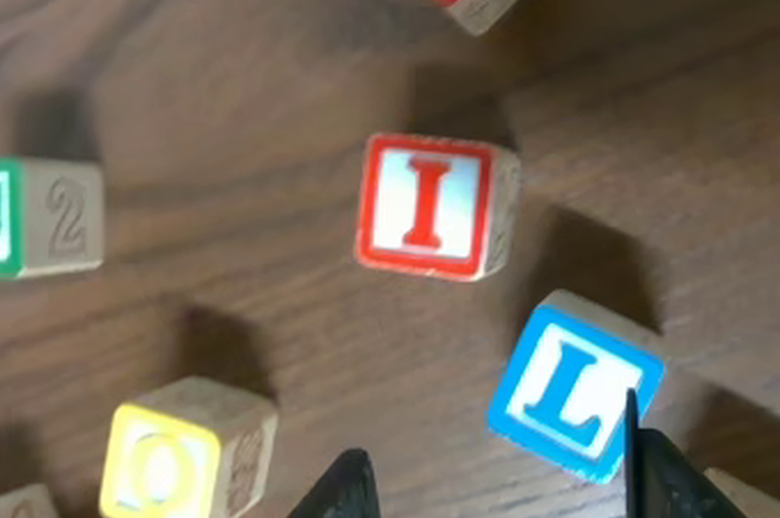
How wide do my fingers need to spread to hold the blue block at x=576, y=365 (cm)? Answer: 2.6 centimetres.
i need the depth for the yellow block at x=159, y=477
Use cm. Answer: 18.2 centimetres.
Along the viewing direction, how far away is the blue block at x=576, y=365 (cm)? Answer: 15.8 centimetres.
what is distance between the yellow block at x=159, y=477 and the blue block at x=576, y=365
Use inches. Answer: 4.2 inches.
